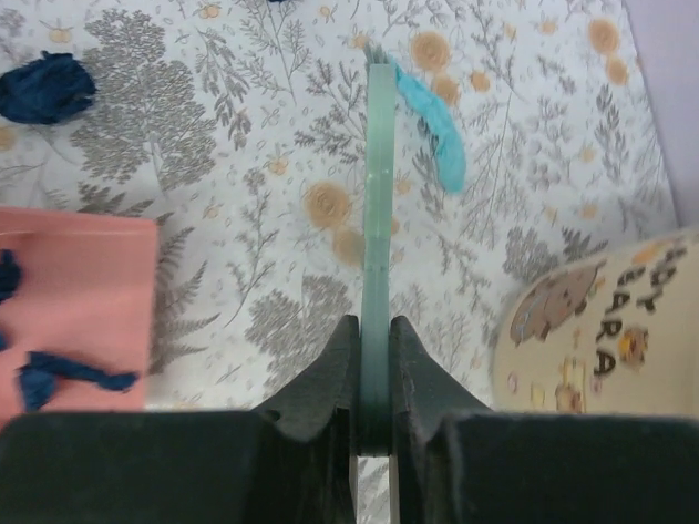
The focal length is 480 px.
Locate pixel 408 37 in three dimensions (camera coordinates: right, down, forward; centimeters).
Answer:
(5.6, -21.1, 44.8)

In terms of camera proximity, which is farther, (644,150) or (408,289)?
(644,150)

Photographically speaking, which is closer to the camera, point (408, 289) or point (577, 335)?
point (577, 335)

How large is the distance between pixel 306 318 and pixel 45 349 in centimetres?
18.0

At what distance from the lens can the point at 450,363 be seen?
0.415m

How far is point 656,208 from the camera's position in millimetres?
478

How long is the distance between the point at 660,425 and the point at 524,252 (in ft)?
1.423

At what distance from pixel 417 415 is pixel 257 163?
359 millimetres

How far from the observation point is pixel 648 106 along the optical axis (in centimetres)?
49.3

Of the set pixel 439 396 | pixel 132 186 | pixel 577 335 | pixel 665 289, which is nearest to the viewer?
pixel 439 396

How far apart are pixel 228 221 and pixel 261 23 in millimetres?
177

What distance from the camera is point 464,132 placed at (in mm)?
446

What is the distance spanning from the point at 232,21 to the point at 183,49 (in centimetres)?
4.9

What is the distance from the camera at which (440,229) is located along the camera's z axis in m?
0.429

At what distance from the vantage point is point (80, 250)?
0.341 m

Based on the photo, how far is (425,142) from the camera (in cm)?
43.8

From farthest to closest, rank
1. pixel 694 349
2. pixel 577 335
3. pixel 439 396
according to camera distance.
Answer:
pixel 577 335, pixel 694 349, pixel 439 396

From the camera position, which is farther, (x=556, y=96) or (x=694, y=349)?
(x=556, y=96)

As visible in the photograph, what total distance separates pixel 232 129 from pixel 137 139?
0.239ft

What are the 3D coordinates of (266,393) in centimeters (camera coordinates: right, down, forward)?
(-6.5, 10.5, 38.2)

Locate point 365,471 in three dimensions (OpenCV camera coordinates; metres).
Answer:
(0.003, 0.042, 0.096)

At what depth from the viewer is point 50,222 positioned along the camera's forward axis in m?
0.328

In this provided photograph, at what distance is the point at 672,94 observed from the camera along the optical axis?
18.54 inches
